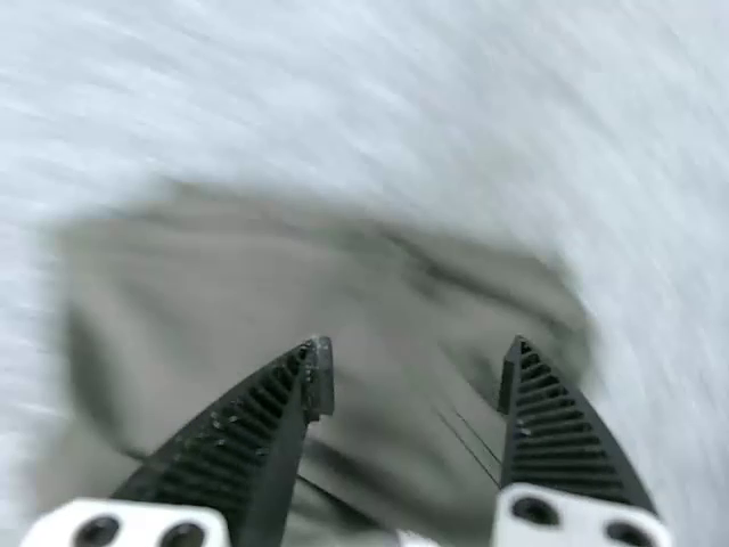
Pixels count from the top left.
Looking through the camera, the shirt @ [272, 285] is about 224 millimetres away.
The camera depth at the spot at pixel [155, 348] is 211 millimetres.
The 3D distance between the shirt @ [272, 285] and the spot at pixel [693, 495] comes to 239 millimetres.
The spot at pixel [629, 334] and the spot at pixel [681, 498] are 90 millimetres apart.
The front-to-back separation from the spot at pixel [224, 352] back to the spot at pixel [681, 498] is 46 millimetres.
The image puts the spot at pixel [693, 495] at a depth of 265 millimetres.
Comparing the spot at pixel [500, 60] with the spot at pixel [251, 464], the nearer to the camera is the spot at pixel [251, 464].
